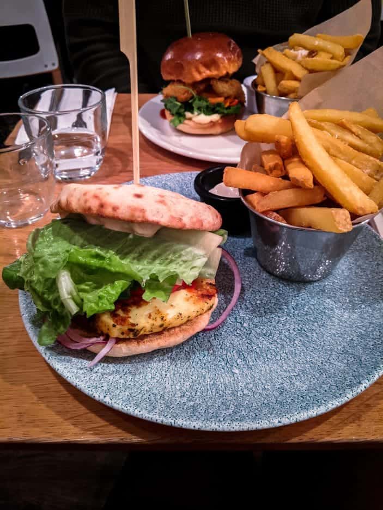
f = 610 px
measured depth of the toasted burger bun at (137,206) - 38.8 centimetres
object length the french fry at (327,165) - 9.0 centimetres
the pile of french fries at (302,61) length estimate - 12.0 centimetres
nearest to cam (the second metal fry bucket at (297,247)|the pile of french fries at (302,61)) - the second metal fry bucket
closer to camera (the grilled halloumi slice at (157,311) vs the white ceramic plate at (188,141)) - the grilled halloumi slice
